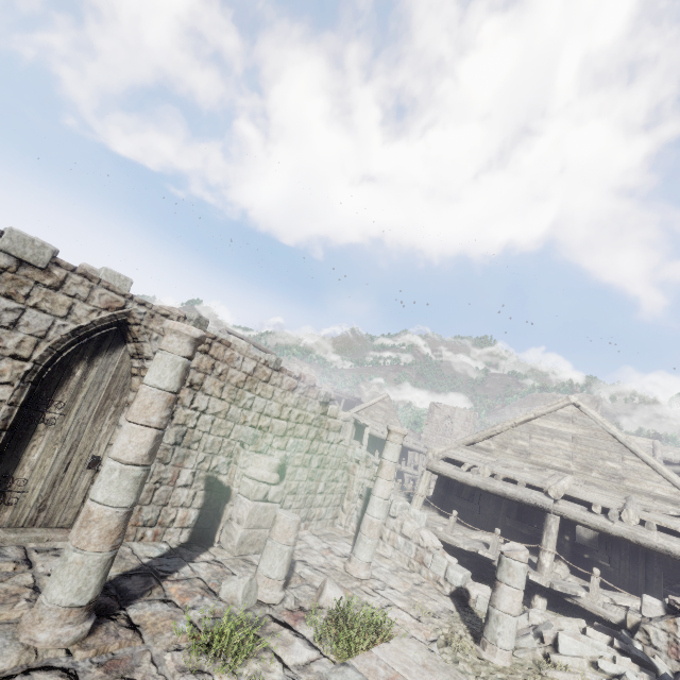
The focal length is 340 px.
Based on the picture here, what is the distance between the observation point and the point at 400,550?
11.1 meters

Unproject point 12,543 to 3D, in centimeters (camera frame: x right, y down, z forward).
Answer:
(-531, 330, 551)

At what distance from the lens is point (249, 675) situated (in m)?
4.39

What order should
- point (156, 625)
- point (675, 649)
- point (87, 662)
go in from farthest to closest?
point (675, 649) > point (156, 625) > point (87, 662)

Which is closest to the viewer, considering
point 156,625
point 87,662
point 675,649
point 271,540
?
point 87,662

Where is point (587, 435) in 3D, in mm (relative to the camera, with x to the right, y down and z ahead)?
(9508, 3660, 13086)

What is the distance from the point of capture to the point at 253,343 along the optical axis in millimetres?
28234

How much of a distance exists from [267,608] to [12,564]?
4.00 meters

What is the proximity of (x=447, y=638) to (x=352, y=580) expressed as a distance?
7.96 ft

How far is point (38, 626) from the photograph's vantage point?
3.85 meters

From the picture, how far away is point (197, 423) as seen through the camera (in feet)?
25.8

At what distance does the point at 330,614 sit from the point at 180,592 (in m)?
2.88

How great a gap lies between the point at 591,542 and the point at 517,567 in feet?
70.4

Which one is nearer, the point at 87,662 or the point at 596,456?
the point at 87,662

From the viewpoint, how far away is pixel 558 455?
13453 mm

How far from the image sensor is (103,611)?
4625 mm

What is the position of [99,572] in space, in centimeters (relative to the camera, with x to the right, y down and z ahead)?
(-292, 282, 413)

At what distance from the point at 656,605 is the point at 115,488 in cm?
1137

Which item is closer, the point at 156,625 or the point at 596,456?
the point at 156,625

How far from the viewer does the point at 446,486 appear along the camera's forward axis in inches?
597

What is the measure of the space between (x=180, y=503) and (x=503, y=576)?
7.16 metres

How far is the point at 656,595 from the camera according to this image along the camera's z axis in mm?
10383

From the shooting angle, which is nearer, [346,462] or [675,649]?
[675,649]
